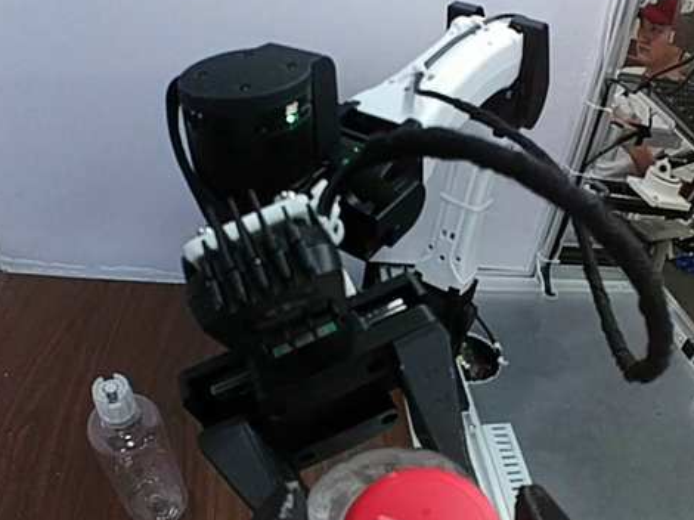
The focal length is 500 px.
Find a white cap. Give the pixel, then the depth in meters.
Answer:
(111, 393), 0.350 meters

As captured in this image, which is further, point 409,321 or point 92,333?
point 92,333

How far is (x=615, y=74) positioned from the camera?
62.4cm

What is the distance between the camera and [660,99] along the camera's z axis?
57.9 cm

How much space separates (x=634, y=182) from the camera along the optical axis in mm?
1226

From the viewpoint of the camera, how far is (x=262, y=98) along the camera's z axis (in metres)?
0.177

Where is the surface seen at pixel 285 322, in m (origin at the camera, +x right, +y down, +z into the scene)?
(-0.017, 0.017, 0.136)

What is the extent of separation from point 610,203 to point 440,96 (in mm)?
1042

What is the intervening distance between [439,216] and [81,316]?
0.532 meters

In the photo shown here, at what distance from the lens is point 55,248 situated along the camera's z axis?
77.6 cm

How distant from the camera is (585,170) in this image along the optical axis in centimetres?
72.2

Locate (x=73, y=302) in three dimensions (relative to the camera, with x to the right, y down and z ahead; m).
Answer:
(-0.426, 0.065, 0.692)

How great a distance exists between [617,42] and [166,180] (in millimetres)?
707

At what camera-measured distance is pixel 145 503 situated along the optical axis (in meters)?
0.403

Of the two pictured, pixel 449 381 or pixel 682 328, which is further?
pixel 682 328

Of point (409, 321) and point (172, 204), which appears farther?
point (172, 204)

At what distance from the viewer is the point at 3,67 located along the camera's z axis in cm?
59.8

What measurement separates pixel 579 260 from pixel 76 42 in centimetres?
96.6
